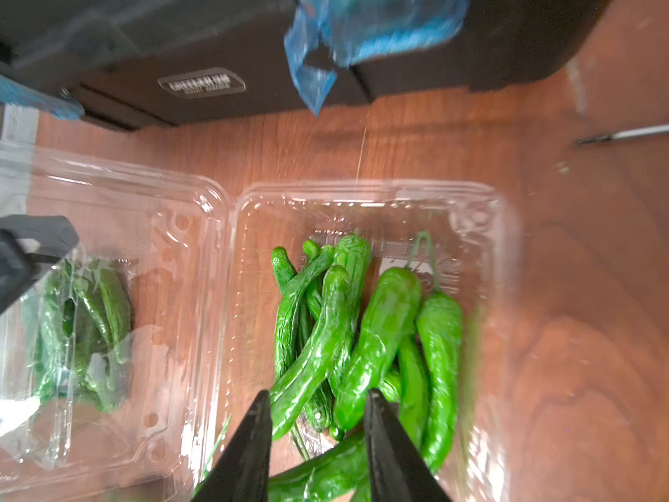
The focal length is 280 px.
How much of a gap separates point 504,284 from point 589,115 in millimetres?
80

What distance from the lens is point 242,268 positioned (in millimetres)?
210

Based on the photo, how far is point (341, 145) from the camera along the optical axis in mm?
181

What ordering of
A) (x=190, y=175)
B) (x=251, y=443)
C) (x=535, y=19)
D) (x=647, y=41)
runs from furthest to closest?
1. (x=190, y=175)
2. (x=647, y=41)
3. (x=535, y=19)
4. (x=251, y=443)

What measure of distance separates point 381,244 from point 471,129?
74 mm

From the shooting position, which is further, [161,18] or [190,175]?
[190,175]

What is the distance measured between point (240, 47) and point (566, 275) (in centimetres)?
17.4

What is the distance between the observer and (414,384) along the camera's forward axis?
13.1 centimetres

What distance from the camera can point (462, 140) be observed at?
152 mm

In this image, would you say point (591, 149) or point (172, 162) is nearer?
point (591, 149)

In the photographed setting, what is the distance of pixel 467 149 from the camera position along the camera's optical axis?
0.150 m

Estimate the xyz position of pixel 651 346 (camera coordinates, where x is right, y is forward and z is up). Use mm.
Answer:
(130, 120, -36)

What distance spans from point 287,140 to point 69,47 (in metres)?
0.118

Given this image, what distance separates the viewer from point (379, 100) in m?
0.172

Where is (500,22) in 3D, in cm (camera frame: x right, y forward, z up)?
(5.9, 10.1, 7.6)

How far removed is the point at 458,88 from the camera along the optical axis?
0.505 feet

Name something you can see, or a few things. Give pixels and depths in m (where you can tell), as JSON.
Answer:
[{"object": "open box", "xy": [491, 208]}, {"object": "peppers", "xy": [367, 325], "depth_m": 0.135}]

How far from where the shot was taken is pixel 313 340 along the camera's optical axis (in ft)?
0.475
